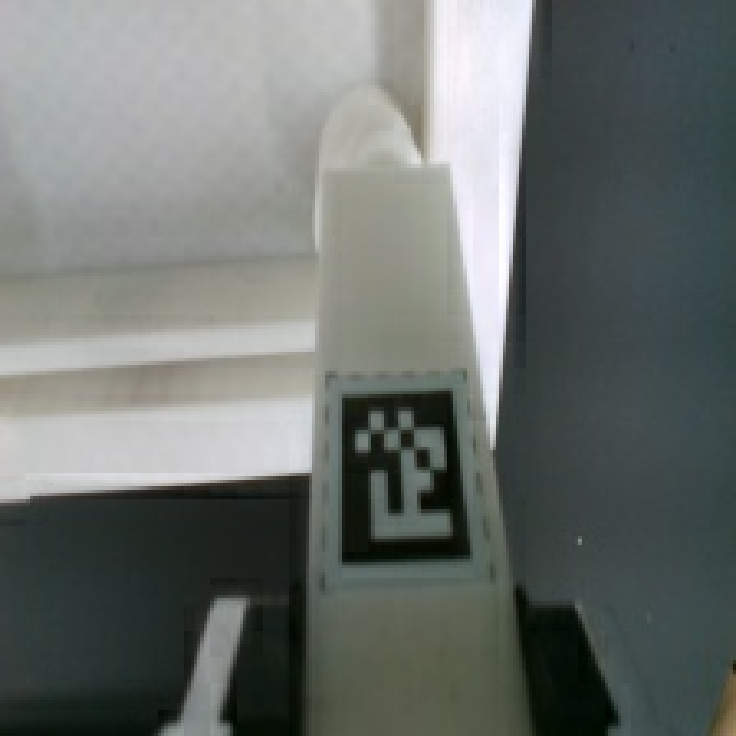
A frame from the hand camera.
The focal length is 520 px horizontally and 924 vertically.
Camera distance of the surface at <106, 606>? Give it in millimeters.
254 mm

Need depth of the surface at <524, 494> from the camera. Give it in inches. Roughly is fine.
9 in

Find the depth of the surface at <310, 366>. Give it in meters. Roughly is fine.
0.19 m

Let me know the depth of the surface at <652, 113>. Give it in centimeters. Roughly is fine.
18 cm

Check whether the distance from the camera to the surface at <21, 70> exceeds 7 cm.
yes

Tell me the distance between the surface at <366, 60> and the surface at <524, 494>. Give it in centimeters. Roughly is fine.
14 cm

